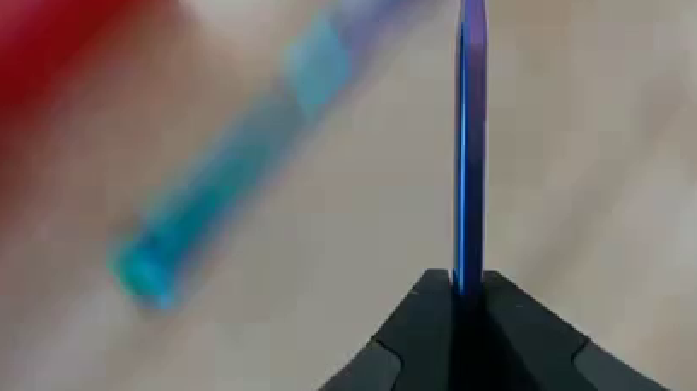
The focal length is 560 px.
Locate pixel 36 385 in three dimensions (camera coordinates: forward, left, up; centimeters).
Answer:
(21.6, 11.4, -7.0)

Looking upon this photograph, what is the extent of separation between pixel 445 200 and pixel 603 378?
164mm

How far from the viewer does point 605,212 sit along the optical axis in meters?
0.214

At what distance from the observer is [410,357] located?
0.222 feet

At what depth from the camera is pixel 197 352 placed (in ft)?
0.701

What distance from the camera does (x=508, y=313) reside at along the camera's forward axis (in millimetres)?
81

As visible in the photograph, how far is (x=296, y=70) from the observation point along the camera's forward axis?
0.250 meters

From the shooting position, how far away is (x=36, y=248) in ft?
0.769

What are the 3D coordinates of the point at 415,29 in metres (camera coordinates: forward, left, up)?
(0.251, -0.031, 0.076)

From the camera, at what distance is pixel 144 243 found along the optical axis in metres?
0.231

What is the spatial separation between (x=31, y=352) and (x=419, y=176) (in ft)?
0.533

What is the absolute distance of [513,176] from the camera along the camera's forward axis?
8.79 inches

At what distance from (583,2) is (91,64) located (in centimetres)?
22.7

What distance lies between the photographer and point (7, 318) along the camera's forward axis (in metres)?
0.226

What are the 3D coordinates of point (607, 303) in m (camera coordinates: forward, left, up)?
(0.202, -0.099, -0.041)

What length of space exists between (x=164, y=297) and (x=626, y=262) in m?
0.180

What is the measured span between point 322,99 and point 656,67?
150 mm

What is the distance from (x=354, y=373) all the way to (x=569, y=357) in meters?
0.027
